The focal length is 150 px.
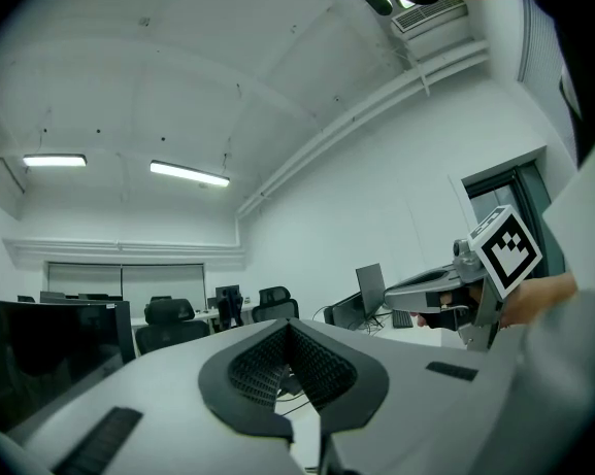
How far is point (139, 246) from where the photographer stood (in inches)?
77.35

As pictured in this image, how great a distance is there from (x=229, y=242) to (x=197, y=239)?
0.707 meters

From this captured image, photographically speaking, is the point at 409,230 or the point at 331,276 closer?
the point at 409,230

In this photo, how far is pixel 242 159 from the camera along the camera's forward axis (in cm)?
262.6

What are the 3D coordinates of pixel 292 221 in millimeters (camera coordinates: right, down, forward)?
(-90, -293, 2739)

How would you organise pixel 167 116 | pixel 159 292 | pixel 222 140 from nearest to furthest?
pixel 167 116 → pixel 222 140 → pixel 159 292

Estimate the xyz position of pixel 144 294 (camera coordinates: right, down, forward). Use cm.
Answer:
(-303.3, 113.8, 217.8)

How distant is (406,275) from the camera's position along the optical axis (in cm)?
148.8

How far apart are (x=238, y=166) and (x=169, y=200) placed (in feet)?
5.391

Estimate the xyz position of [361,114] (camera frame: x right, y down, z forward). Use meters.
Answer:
(0.805, -1.502, 1.571)

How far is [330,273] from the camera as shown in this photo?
7.030 feet

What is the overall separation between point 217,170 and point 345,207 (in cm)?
249.1

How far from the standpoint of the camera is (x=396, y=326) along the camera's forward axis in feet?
3.015

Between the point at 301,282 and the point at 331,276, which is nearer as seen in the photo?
the point at 331,276

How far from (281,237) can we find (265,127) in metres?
1.923

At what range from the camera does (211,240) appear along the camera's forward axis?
3.045 metres

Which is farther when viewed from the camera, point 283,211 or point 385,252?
point 283,211

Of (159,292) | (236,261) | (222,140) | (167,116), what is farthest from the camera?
(236,261)

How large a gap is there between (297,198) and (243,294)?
2.608 m

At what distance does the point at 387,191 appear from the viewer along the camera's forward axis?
1690 millimetres

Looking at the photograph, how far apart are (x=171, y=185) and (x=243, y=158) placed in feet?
5.372

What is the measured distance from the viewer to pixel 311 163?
250.7cm

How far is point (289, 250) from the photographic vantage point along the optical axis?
2.728 m
